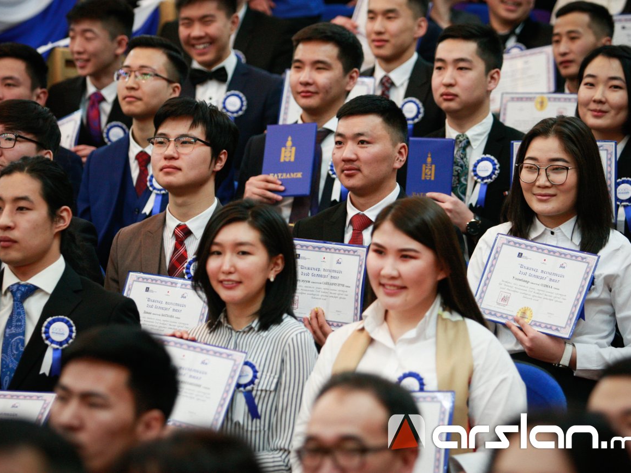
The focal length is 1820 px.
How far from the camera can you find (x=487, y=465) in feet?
14.3

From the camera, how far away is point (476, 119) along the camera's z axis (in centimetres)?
1089

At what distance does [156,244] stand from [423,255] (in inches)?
113

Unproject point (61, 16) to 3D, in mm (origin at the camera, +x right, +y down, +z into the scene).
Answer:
(-2105, -1822, 15093)

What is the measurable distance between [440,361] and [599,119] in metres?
3.99

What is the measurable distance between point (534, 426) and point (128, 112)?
8016 millimetres

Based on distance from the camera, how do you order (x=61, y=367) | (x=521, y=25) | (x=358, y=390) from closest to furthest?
1. (x=358, y=390)
2. (x=61, y=367)
3. (x=521, y=25)

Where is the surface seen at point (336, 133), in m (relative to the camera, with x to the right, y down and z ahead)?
(0.11, -0.53, 9.41)

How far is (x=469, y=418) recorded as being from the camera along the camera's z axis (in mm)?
6213

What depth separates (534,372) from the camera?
6.52 meters

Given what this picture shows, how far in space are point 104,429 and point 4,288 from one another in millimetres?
2579

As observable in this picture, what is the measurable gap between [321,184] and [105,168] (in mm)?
1583

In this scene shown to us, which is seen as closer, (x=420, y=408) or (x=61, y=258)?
(x=420, y=408)

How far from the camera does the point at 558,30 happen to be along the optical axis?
42.0 ft

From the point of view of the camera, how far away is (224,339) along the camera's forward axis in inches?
283

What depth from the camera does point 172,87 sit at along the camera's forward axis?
1212cm

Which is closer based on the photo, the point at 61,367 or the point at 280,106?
the point at 61,367

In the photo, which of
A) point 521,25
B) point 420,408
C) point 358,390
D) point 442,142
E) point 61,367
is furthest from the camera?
point 521,25

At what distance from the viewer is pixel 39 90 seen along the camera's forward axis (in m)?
12.9

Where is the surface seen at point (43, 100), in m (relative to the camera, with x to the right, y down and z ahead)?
(-1.94, -0.97, 13.01)

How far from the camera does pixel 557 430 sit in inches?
156

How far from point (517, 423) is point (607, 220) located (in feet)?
12.5
